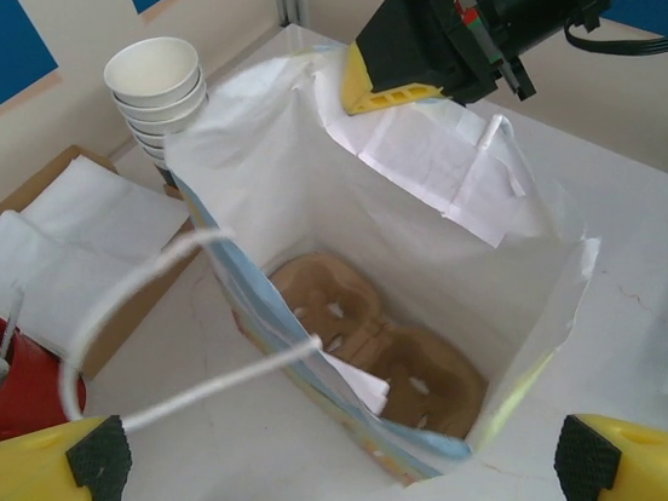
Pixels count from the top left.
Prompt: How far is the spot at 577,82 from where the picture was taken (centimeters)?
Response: 62.9

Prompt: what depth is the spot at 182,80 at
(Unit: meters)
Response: 0.461

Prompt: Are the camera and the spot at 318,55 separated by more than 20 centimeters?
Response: yes

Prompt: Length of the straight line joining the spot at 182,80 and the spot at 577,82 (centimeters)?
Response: 50.1

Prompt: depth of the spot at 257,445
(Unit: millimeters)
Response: 434

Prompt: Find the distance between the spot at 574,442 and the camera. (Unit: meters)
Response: 0.087

